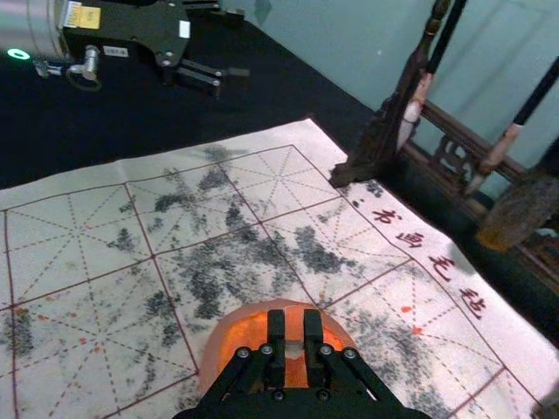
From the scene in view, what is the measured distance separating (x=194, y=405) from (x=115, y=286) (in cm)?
10.6

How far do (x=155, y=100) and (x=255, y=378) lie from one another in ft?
1.355

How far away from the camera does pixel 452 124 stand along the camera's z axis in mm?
281

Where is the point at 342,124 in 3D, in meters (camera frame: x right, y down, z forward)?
(0.089, -0.115, 0.465)

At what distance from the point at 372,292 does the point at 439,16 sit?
226mm

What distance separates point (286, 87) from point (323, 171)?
0.202 metres

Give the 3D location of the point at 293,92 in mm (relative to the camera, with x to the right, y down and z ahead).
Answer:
(24, -175, 514)

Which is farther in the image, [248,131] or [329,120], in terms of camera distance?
[329,120]

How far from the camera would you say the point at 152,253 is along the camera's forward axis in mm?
281

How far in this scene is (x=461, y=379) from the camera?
23.0 centimetres

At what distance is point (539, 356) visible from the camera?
0.833ft

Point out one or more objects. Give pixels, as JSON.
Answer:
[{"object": "small block", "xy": [294, 324]}]

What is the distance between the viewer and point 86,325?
234 mm

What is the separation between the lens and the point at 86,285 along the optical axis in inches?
10.05

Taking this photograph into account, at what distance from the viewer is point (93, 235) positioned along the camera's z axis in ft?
0.943

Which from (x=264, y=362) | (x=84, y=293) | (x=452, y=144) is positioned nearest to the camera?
(x=264, y=362)

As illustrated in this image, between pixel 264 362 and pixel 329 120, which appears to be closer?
pixel 264 362

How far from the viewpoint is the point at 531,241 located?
0.247 metres
